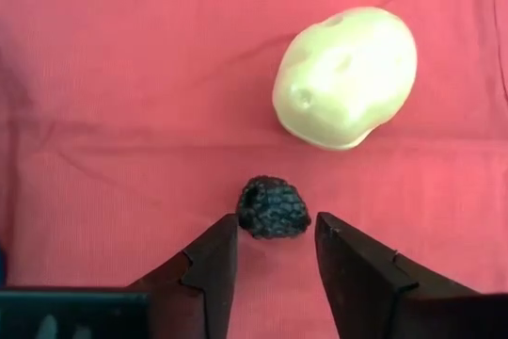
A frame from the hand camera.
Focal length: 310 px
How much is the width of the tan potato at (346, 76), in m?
About 0.052m across.
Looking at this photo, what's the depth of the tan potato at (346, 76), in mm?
Around 96mm.
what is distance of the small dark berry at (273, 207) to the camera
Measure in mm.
104mm.
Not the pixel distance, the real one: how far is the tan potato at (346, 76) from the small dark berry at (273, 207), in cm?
The distance is about 4.9cm.
